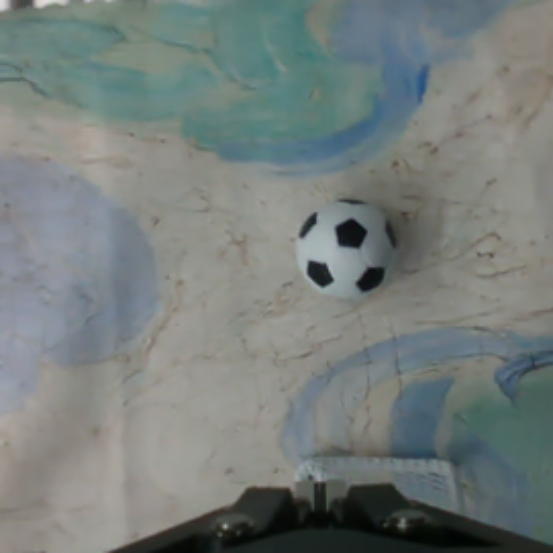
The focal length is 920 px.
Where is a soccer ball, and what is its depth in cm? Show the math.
Pixel: (345, 245)
Edge pixels: (298, 233), (390, 262)
Size in the image = √((390 − 298)² + (262 − 233)²) = 96 px
True size ≈ 3.2 cm
Distance from the camera = focal length × true size ÷ size in the image = 920 × 3.2 ÷ 96 = 30.7 cm
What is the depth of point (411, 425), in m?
0.34
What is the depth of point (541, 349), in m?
0.34
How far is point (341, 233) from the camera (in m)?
0.30
